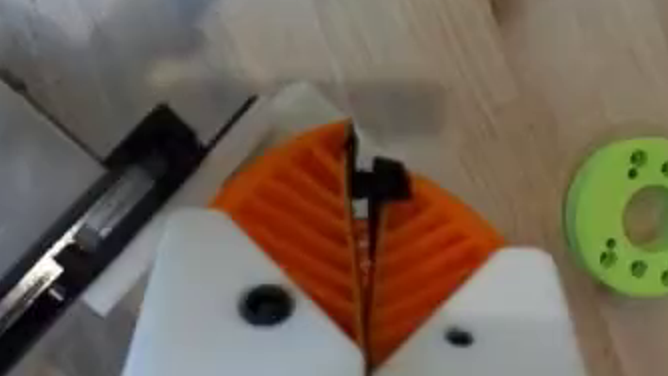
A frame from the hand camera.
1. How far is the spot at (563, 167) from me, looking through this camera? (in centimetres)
It's roughly 40.9 centimetres from the lens.
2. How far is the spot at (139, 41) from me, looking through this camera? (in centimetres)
It's roughly 37.3 centimetres from the lens.
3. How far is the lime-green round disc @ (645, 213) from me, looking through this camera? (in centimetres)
It's roughly 41.6 centimetres from the lens.
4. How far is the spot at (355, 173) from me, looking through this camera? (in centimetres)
It's roughly 18.4 centimetres from the lens.
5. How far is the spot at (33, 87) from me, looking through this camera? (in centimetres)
It's roughly 36.9 centimetres from the lens.
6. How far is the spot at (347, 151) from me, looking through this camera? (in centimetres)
It's roughly 18.3 centimetres from the lens.
